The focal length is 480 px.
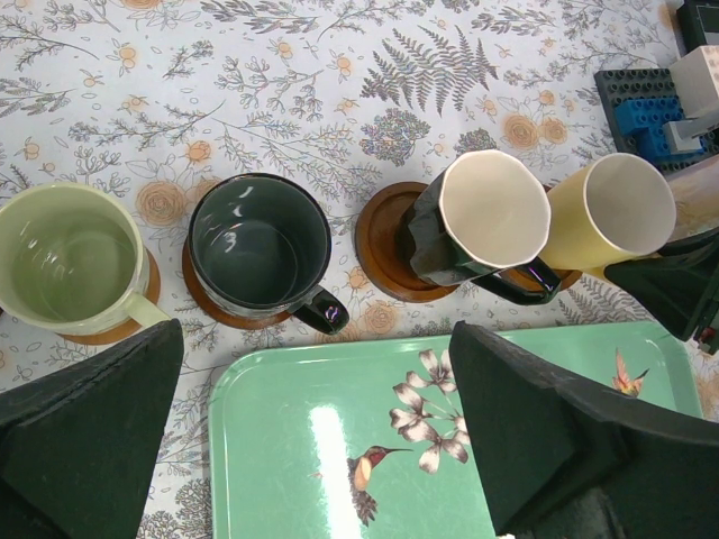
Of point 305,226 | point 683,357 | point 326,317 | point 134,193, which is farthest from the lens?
point 683,357

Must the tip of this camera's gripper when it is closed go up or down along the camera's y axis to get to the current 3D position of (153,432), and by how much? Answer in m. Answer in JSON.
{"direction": "down", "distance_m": 0.022}

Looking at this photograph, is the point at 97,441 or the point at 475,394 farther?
the point at 475,394

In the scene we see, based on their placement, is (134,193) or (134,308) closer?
(134,308)

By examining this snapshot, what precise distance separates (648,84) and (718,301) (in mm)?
334

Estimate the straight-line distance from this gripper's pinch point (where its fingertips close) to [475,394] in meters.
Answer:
0.050

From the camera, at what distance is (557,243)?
0.414 meters

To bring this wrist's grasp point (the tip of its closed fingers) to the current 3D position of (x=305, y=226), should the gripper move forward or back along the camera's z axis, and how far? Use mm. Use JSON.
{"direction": "forward", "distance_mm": 200}

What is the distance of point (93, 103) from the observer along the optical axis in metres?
0.383

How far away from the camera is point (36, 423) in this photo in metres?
0.070

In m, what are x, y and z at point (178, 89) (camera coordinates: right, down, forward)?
(-0.158, -0.156, 0.408)

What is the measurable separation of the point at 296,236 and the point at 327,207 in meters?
0.065

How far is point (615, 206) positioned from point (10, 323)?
0.486m

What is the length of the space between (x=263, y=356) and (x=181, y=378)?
0.064m

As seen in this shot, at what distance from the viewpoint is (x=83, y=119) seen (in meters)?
0.378

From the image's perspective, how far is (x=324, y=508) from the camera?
0.364m

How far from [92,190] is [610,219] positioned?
1.318 feet

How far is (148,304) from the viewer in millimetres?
285

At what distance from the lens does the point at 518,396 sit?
103 millimetres

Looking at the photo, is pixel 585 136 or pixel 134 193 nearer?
pixel 134 193

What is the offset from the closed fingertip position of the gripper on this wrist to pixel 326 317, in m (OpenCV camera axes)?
(-0.009, 0.011, 0.169)

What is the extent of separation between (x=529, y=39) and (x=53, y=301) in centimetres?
53.2

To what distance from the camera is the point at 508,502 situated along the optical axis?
0.108m

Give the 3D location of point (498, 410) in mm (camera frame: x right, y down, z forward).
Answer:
(32, 33, 114)

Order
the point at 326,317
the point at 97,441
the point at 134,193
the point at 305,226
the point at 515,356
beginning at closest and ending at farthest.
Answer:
the point at 97,441 → the point at 515,356 → the point at 326,317 → the point at 305,226 → the point at 134,193

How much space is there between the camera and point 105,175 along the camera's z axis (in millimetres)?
373

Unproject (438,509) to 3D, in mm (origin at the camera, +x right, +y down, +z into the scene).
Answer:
(63, 193, 390)
